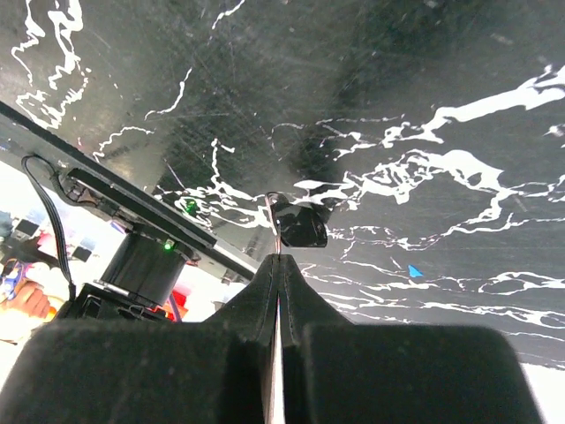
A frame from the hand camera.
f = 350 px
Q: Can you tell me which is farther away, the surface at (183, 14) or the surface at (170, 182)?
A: The surface at (170, 182)
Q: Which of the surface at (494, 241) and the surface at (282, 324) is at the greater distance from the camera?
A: The surface at (494, 241)
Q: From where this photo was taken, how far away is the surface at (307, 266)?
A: Roughly 271 mm
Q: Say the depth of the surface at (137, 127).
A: Roughly 173 mm
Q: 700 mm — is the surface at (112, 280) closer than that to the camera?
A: Yep
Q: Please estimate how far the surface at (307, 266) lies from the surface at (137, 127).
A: Roughly 158 mm
